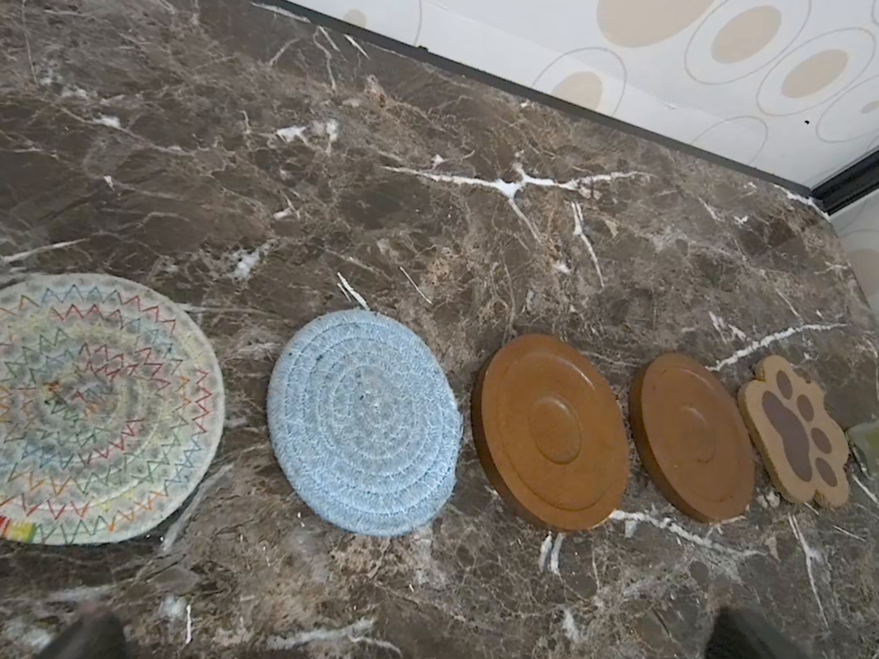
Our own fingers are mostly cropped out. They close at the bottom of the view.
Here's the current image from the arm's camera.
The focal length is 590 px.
How much reach is still needed along the approach axis to get level with the coasters at column 360, row 424? Tell me briefly. -> Around 176 mm to go.
Does the end effector need a leftward or rightward shift to align with the coasters at column 360, row 424? Tell me briefly. -> Left, as far as I can tell.
